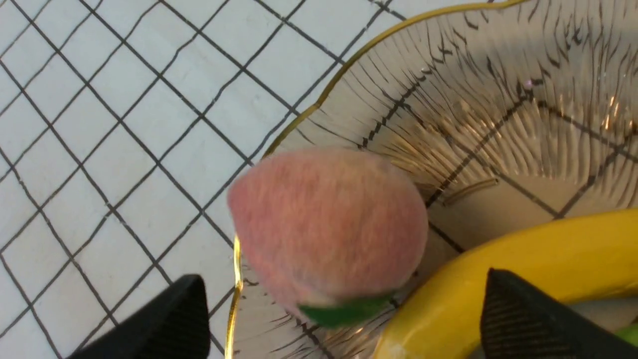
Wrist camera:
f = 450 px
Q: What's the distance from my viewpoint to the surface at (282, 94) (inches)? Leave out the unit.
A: 11.8
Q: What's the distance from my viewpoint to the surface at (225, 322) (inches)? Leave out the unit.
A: 10.5
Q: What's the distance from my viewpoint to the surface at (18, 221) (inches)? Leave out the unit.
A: 12.7
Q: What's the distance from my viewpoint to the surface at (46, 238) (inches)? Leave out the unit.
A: 12.2
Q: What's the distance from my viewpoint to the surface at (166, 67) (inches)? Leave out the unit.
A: 12.8
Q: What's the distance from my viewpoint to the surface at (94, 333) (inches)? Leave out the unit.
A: 11.0
